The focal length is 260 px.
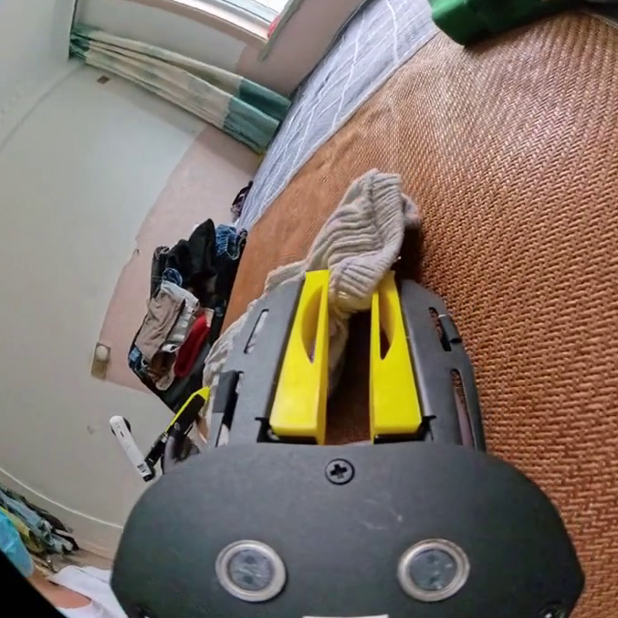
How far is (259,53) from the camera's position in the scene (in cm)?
121.2

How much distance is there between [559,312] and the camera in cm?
7.5

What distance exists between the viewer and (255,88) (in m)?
1.356

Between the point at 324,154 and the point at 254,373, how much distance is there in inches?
18.28

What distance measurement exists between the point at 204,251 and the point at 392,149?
67.8 centimetres

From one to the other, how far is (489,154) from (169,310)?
777 millimetres

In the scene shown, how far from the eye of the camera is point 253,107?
4.739 feet

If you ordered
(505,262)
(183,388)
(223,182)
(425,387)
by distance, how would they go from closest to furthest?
(425,387)
(505,262)
(183,388)
(223,182)

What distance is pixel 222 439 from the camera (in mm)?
65

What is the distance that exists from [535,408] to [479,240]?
9.5 cm

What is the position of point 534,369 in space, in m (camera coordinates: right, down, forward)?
(0.095, 0.030, 0.081)

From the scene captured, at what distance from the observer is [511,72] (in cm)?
9.5

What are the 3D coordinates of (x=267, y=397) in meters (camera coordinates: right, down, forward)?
(-0.012, 0.025, 0.072)

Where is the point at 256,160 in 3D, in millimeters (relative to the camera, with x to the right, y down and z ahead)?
(-469, -1167, 1842)

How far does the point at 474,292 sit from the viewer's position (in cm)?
11.9

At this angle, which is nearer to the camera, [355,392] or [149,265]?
[355,392]

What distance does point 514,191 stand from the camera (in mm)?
100

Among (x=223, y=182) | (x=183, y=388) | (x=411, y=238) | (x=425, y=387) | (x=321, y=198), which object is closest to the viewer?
(x=425, y=387)

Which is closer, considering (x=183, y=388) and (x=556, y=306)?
(x=556, y=306)

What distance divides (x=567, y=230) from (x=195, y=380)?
0.864 meters

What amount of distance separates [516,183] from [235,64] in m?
2.183

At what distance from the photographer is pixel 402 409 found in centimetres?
6.4

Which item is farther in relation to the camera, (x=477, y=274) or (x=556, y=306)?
(x=477, y=274)
